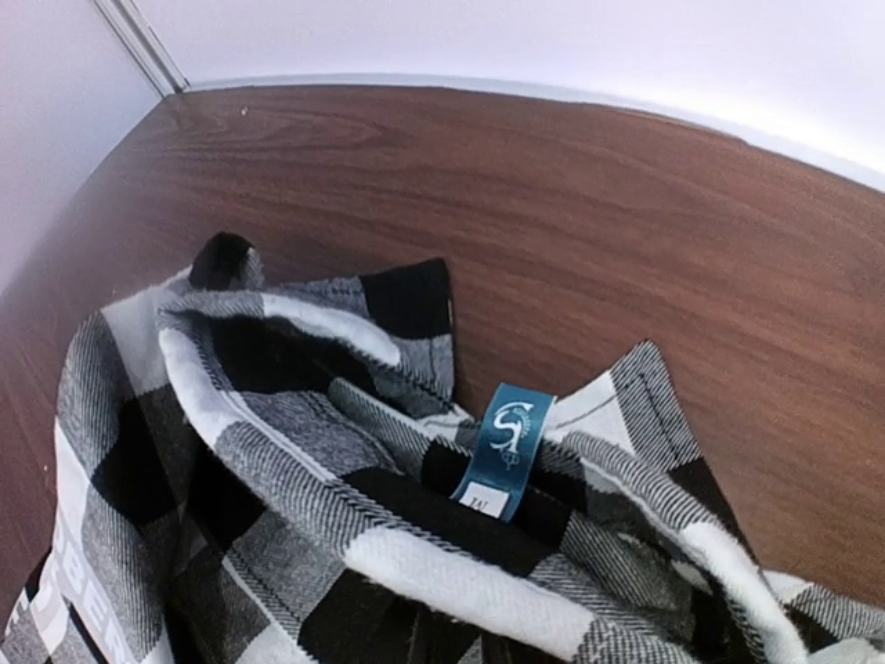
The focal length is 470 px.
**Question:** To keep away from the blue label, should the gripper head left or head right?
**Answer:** Left.

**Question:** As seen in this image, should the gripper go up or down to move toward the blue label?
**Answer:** Up.

